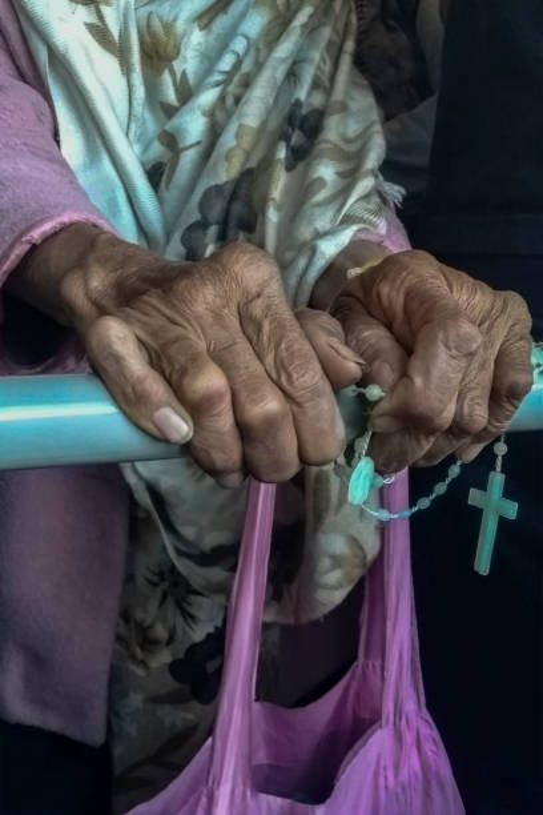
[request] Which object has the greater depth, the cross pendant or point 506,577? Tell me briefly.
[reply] Point 506,577 is the more distant one.
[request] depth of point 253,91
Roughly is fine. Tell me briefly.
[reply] Roughly 34 in.
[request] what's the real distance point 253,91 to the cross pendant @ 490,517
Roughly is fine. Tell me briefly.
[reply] Close to 12 in.
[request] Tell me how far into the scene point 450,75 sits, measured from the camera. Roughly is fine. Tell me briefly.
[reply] Estimated at 32 in.
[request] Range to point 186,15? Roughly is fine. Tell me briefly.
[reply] Its depth is about 35 in.
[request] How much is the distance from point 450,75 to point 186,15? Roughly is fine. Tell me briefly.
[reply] Just about 7 in.
